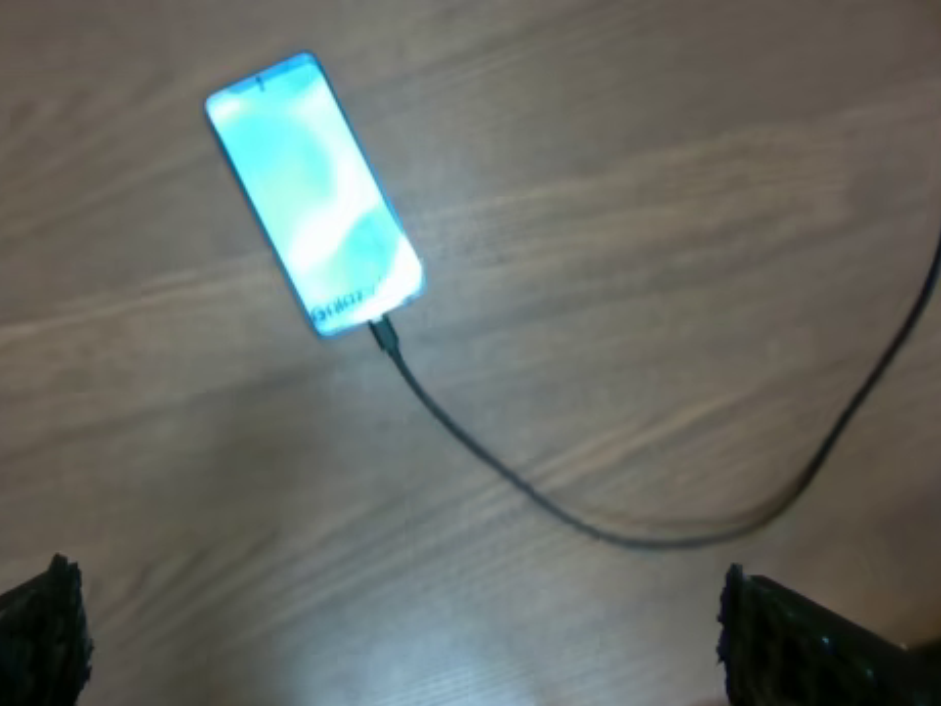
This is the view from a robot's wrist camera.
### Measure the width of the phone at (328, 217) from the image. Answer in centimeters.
7.1

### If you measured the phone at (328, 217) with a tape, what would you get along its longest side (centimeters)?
16.0

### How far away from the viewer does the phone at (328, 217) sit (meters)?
0.400

